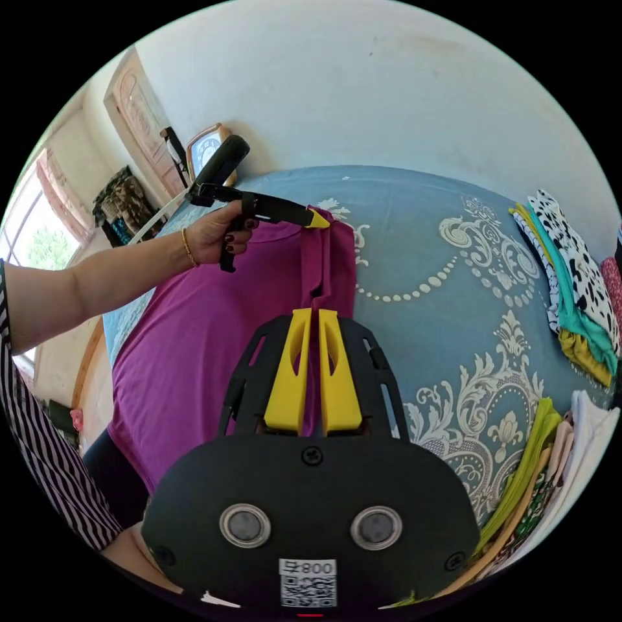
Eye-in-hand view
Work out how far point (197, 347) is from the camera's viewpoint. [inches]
11.2 in

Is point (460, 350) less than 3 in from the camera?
Nope

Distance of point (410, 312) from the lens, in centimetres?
22.6 cm

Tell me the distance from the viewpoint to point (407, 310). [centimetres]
22.8 cm

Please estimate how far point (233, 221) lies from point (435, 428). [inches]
14.2 in

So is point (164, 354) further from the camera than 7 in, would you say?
Yep

